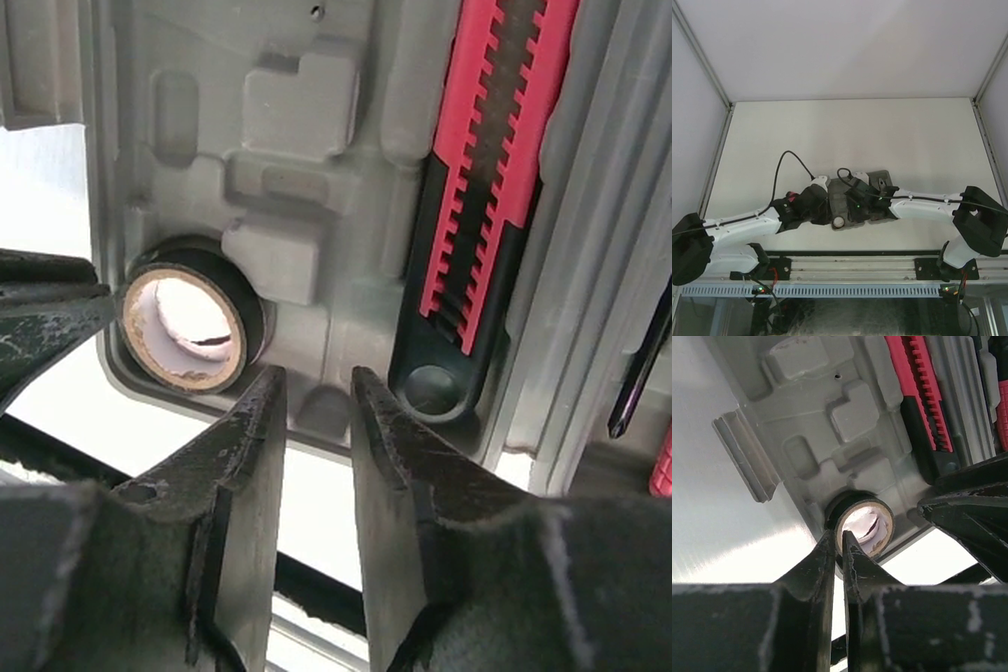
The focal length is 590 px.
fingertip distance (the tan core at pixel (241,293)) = 0.031 m
